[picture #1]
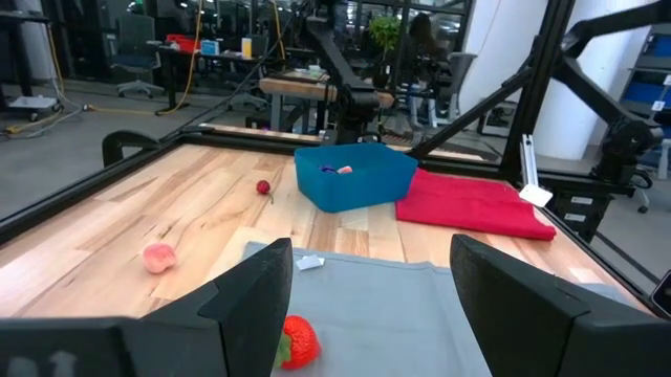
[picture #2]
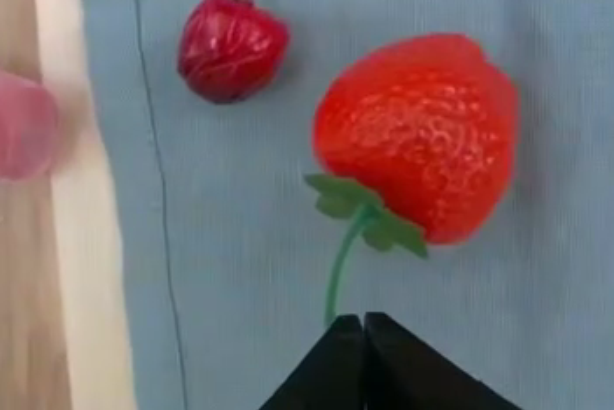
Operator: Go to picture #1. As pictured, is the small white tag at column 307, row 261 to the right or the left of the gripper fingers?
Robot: left
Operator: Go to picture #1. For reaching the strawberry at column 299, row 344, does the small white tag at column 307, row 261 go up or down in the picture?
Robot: down
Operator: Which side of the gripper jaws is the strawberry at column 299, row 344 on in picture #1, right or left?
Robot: left
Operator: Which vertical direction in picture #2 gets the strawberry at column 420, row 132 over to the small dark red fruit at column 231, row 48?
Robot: up
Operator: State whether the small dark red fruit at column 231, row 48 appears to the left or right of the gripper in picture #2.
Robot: left
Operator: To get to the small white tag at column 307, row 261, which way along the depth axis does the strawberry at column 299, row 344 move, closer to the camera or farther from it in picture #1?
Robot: farther
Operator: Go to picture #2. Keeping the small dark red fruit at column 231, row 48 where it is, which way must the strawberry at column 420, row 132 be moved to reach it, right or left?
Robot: left
